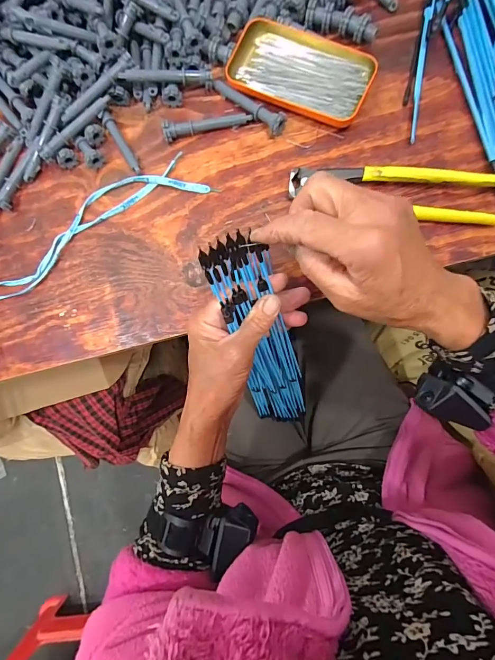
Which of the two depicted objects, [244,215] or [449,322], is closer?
[449,322]

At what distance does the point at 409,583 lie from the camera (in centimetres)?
24.1

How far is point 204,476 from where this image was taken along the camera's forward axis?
1.100ft

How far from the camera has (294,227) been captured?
0.241 m

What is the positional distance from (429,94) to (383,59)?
0.204ft

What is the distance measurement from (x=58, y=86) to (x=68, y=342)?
0.276 meters

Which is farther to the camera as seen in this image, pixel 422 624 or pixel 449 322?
pixel 449 322

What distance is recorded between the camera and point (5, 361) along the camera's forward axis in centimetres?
39.8

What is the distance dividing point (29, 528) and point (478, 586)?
56.44 inches

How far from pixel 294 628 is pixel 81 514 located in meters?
1.263

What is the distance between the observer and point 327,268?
255 mm

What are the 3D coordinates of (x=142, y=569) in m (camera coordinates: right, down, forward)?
(-0.093, 0.212, 0.321)

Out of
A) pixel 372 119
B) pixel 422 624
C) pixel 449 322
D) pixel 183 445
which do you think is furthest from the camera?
pixel 372 119

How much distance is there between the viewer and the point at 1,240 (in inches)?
16.39

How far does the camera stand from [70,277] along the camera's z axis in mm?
397

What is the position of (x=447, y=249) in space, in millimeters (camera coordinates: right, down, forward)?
(199, -80, 361)

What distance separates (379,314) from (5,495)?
1.454 meters

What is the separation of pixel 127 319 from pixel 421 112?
37.8 centimetres

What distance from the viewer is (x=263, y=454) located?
560mm

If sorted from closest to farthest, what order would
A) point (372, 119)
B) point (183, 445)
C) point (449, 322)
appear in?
point (449, 322), point (183, 445), point (372, 119)

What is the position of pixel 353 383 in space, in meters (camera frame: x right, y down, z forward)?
(0.162, 0.082, 0.556)

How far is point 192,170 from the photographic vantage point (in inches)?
15.53

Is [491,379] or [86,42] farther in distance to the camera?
[86,42]
